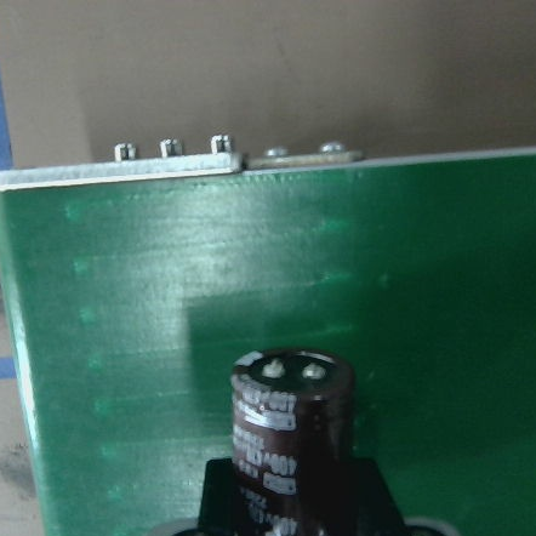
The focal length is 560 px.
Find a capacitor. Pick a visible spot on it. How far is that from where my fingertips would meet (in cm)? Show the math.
Where the fingertips would meet: at (289, 494), depth ≈ 16.0 cm
Capacitor: at (292, 393), depth ≈ 12.9 cm
Forward = object depth - fingertip depth = 12.9 - 16.0 = -3.1 cm
Right of the fingertips ≈ -0.2 cm
Down from the fingertips ≈ -3.5 cm
Straight-line distance = √(forward² + right² + down²) = √((-3.1)² + (-0.2)² + (-3.5)²) = 4.7 cm
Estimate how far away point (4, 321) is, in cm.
25.1
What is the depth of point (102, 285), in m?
0.171
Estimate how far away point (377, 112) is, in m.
0.213
